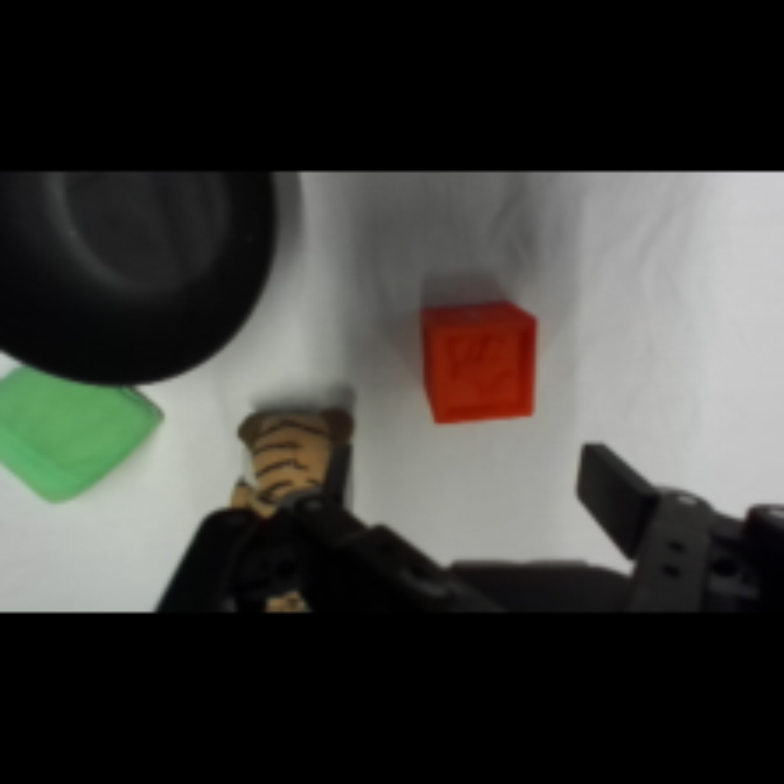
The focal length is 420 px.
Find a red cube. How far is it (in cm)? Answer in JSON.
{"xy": [477, 362], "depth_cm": 22.6}
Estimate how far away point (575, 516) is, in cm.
32.2
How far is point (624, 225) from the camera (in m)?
0.25
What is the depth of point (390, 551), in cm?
8.4
